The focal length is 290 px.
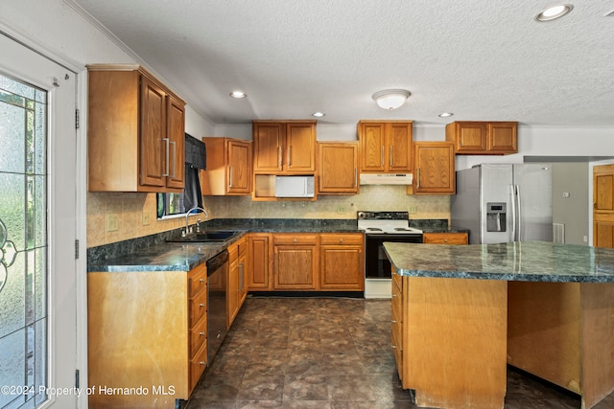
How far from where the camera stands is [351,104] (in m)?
3.37

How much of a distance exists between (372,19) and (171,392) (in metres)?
2.55

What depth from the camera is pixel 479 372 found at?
1.76 m

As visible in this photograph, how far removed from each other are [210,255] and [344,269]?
219cm

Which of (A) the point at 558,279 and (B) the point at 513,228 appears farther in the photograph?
(B) the point at 513,228

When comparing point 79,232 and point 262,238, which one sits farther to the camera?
point 262,238

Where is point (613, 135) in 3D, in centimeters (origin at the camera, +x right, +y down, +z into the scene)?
(440, -99, 421)

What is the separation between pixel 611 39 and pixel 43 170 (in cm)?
358

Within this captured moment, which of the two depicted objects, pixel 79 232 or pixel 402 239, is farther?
pixel 402 239

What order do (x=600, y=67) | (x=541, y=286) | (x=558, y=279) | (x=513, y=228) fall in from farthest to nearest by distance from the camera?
(x=513, y=228)
(x=600, y=67)
(x=541, y=286)
(x=558, y=279)

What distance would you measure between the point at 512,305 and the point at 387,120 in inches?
106

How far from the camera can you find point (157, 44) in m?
2.07

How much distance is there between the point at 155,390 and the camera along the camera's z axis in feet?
5.69

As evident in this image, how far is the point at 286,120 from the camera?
13.1ft

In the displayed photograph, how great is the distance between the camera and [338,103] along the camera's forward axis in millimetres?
3340

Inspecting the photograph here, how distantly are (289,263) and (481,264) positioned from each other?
99.0 inches

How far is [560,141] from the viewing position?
423 centimetres

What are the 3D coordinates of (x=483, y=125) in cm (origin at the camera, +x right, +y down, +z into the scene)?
(240, -107, 399)

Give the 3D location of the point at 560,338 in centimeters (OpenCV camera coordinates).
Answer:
(164, 87, 189)

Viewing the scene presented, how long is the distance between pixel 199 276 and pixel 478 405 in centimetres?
190

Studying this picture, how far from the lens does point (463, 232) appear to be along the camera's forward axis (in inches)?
152

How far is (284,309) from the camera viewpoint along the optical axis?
11.4 ft

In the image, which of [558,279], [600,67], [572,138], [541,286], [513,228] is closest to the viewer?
[558,279]
